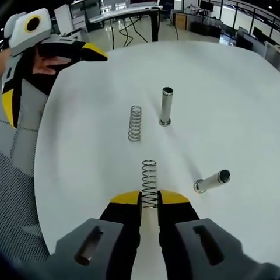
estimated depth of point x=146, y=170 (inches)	6
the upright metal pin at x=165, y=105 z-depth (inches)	5
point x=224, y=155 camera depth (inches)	5
